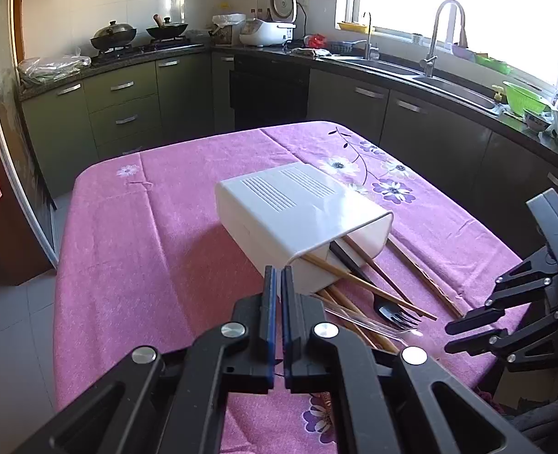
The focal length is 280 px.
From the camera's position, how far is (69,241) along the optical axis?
30.5 centimetres

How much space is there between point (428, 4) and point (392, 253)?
1.591 meters

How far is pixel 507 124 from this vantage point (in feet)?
2.061

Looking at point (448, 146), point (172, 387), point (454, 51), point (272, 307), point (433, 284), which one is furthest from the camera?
point (454, 51)

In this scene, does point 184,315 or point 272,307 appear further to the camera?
point 184,315

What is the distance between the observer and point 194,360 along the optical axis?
0.220 ft

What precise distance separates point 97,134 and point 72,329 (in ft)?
5.271

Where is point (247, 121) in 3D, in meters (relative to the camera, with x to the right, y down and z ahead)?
(-0.191, -0.628, 1.603)

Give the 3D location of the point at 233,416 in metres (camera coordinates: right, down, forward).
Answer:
(-0.035, 0.150, 0.184)

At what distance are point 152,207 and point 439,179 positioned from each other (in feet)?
3.045

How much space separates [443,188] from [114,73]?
1.750 metres

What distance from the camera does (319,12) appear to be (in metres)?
1.431

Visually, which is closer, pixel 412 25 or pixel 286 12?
pixel 412 25

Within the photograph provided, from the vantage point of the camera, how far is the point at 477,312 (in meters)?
0.206

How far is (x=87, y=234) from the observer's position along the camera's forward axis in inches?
12.64

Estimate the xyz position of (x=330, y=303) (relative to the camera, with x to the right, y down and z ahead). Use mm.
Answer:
(50, 75, 265)

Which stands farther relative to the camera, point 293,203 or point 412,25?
point 412,25

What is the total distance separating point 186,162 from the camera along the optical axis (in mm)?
470

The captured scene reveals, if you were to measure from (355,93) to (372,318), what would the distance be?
982 millimetres

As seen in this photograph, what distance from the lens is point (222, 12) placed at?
1.873 metres

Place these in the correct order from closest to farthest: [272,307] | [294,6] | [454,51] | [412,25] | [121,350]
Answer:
[272,307]
[121,350]
[454,51]
[412,25]
[294,6]

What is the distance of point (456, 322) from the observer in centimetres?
21.6

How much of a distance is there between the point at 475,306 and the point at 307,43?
1.683 meters
